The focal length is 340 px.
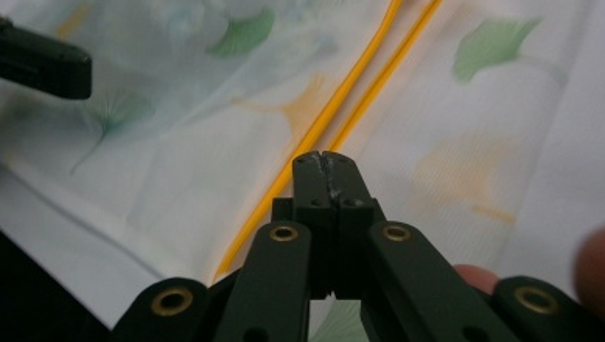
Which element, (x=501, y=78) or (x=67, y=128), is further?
(x=67, y=128)

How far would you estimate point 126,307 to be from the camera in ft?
0.484

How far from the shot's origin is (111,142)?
0.652 ft

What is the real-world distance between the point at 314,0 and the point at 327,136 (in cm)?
9.9

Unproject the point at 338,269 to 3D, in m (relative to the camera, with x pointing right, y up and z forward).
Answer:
(0.008, -0.023, 0.077)

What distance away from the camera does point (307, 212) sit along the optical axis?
0.246 ft

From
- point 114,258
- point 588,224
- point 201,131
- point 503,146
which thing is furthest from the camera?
point 201,131

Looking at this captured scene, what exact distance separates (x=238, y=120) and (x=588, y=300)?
15.9cm

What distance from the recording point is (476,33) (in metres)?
0.172

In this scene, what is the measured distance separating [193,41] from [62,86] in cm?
8.6

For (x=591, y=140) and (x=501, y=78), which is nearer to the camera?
(x=591, y=140)

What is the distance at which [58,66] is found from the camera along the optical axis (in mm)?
151

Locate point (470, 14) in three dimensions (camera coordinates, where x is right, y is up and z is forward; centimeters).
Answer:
(9.0, 8.3, 17.9)

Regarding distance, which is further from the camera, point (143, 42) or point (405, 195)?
point (143, 42)

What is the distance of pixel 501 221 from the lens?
0.125m

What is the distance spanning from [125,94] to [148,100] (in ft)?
0.065

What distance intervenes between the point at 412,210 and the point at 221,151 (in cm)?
9.9

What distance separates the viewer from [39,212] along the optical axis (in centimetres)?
18.9

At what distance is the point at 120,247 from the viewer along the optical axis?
0.536 feet

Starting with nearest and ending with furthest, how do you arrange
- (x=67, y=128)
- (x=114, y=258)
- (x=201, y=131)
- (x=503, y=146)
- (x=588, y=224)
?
(x=588, y=224) < (x=503, y=146) < (x=114, y=258) < (x=201, y=131) < (x=67, y=128)

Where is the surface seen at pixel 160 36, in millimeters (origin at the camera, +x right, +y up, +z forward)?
(-94, 90, 223)

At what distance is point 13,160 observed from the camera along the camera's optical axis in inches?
8.43
